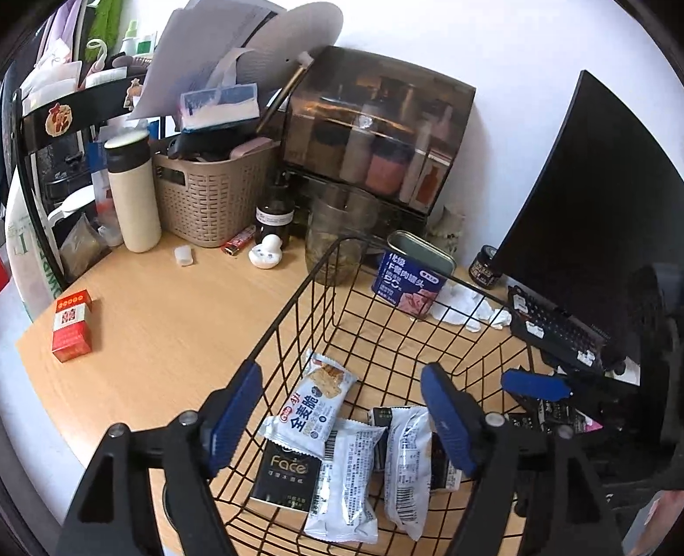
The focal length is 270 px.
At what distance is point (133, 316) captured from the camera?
0.756 ft

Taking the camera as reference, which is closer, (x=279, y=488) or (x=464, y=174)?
(x=279, y=488)

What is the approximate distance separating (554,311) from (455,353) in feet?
0.909

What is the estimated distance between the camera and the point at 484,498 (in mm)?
41

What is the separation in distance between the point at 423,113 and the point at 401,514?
390 millimetres

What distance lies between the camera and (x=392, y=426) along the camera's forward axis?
0.587 feet

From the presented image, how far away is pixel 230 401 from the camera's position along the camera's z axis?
0.255ft

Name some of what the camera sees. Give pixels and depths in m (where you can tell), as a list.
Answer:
- wooden worktop (168,310): 0.251 m
- beige woven bin (212,192): 0.280 m
- red cigarette box (72,325)
- cream flask (133,192): 0.242 m
- white-and-blue cracker packet (315,404): 0.190 m
- glass jar (322,227)

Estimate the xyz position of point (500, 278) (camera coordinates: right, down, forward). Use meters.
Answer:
(0.297, -0.003, 0.443)

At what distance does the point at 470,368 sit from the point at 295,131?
1.198 feet

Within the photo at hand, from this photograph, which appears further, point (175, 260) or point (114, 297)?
point (175, 260)

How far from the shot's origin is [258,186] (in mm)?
340

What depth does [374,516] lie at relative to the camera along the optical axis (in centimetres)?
13.6

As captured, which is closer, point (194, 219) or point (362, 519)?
point (362, 519)

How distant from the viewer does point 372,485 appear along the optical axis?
171mm

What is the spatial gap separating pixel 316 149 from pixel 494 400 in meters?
0.383

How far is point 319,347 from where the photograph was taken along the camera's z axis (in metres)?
0.270

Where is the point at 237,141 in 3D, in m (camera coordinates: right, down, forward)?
(-0.128, -0.171, 0.286)
